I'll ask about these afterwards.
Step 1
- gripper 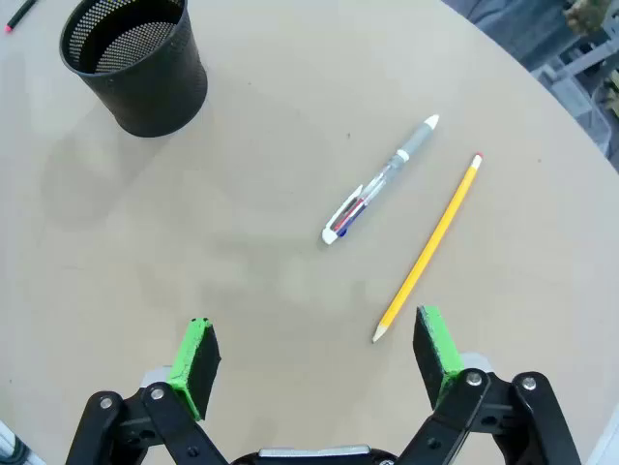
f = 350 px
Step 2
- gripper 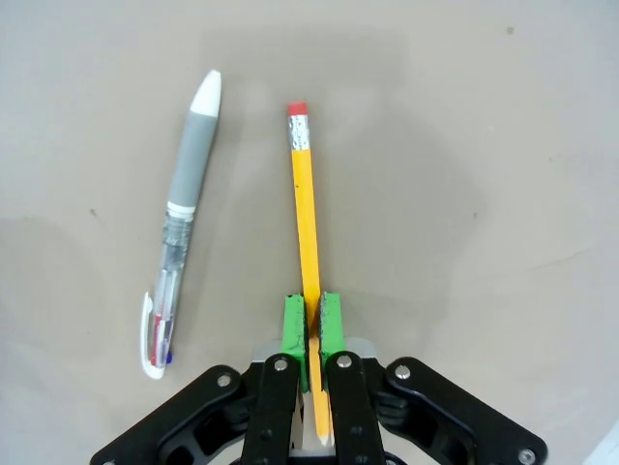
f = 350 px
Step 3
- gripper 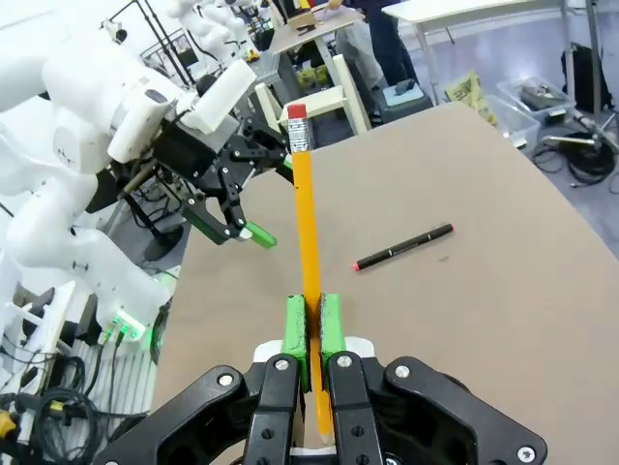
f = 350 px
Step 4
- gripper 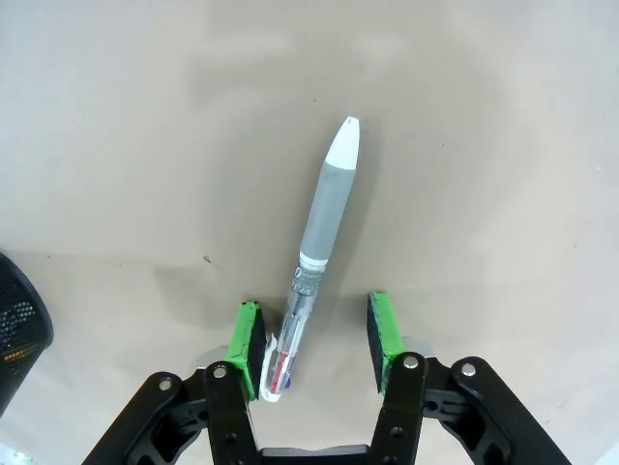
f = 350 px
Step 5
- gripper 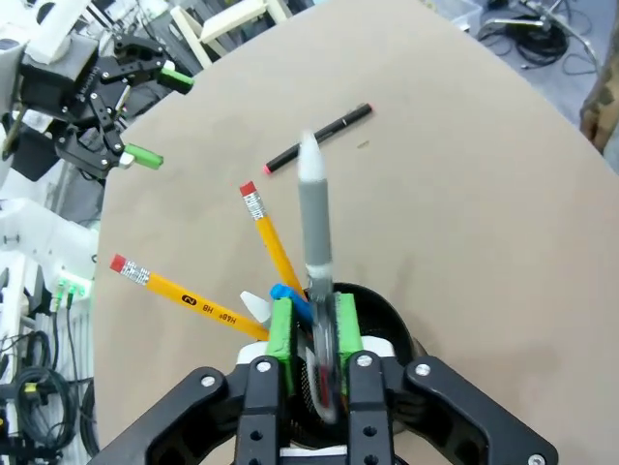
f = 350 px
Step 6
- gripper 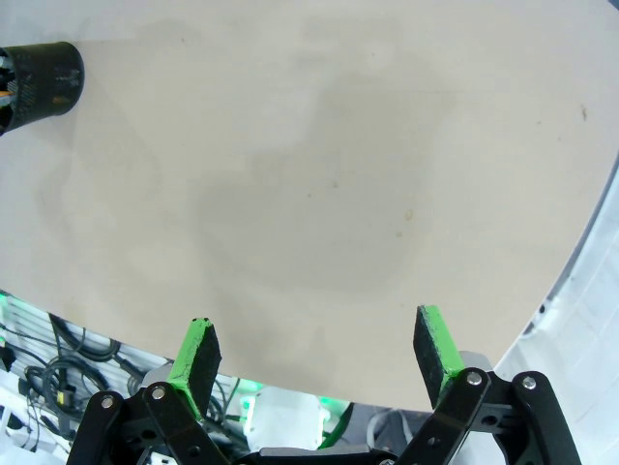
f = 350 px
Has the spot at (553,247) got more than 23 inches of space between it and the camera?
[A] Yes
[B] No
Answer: [B]
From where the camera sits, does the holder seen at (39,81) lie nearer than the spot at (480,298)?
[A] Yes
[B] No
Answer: [A]
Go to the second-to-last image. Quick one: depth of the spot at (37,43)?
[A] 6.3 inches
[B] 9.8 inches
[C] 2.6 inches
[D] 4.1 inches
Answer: [A]
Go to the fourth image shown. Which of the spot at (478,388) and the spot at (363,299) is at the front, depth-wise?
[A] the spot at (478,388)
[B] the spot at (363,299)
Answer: [A]
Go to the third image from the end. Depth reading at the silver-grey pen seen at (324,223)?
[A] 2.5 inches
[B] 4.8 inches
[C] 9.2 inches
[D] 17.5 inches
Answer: [B]
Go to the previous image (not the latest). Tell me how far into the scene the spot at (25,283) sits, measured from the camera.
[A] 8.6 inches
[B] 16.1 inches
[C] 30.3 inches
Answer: [C]
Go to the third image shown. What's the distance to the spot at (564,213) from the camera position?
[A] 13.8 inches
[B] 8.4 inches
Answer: [A]
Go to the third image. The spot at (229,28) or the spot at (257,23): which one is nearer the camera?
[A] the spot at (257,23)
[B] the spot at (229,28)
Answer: [B]
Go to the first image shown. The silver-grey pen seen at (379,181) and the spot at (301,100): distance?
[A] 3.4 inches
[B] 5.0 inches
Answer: [A]
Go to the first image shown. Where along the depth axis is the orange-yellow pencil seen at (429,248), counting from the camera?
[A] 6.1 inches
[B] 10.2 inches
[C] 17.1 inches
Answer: [B]
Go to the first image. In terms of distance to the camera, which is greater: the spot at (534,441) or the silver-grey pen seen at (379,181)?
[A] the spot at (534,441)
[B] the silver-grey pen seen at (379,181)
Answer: [B]
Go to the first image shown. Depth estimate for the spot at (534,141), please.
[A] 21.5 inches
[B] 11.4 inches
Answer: [B]
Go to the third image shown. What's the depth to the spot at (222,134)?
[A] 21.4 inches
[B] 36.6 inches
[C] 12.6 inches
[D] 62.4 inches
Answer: [C]
